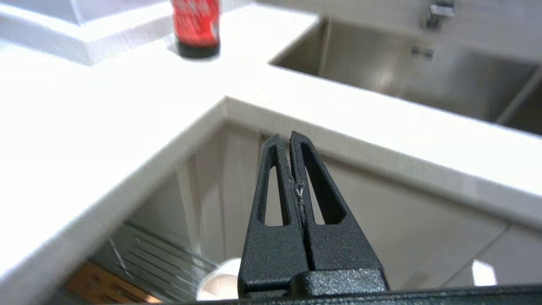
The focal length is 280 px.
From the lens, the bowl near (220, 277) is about forty-four centimetres away.
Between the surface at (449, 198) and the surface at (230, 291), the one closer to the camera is the surface at (449, 198).
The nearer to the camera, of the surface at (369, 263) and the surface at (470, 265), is the surface at (369, 263).
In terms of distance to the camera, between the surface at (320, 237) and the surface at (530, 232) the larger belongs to the surface at (530, 232).
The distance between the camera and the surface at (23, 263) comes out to eighteen centimetres.
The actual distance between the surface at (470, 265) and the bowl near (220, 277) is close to thirty-six centimetres.
